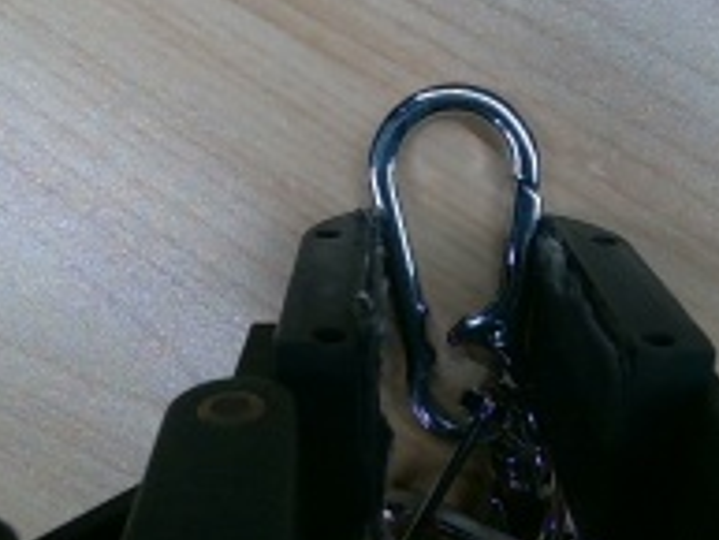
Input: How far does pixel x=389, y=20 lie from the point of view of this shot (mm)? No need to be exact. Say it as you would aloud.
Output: one hundred four millimetres
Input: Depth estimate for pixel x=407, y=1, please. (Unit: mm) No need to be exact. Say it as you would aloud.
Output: one hundred four millimetres
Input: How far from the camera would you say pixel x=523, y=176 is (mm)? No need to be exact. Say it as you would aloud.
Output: one hundred six millimetres
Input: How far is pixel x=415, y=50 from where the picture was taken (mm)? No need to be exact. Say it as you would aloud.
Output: one hundred five millimetres
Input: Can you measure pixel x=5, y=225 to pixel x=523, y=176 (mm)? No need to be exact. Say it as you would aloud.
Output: seventy millimetres
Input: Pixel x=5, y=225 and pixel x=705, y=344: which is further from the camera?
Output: pixel x=5, y=225
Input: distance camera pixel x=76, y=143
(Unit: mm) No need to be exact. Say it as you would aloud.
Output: one hundred nine millimetres
